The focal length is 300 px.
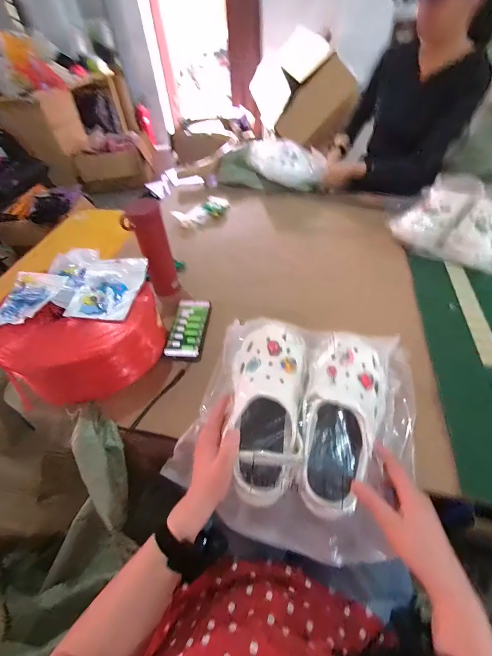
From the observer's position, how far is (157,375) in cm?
60.8

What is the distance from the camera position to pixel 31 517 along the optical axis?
0.671 meters

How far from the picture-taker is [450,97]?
0.991 metres

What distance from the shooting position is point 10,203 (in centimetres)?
191.4

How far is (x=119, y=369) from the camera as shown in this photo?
1.796 feet

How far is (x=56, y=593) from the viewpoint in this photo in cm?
48.3

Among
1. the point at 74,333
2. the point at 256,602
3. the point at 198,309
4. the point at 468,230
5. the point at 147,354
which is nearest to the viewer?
the point at 256,602

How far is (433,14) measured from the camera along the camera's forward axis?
0.889m

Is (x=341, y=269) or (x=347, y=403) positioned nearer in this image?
(x=347, y=403)

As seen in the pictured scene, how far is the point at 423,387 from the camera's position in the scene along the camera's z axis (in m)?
0.550

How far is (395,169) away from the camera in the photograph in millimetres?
1217

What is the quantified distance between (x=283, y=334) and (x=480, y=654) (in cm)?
40.0

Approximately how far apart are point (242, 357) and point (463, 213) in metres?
0.743

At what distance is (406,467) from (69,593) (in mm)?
578

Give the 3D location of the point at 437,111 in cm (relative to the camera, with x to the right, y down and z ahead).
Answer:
(66.4, -75.0, 103.4)

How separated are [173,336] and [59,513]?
1.697 ft

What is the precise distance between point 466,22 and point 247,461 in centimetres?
133.5

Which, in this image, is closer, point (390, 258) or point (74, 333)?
point (74, 333)

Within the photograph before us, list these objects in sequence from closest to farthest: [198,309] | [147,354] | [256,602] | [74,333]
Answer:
[256,602]
[74,333]
[147,354]
[198,309]

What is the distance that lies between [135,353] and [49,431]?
0.354 meters

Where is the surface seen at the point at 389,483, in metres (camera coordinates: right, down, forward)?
(0.183, 0.199, 0.384)

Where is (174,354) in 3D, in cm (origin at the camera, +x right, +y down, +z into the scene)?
(-14.8, 5.4, 61.7)

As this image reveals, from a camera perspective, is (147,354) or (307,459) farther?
(147,354)
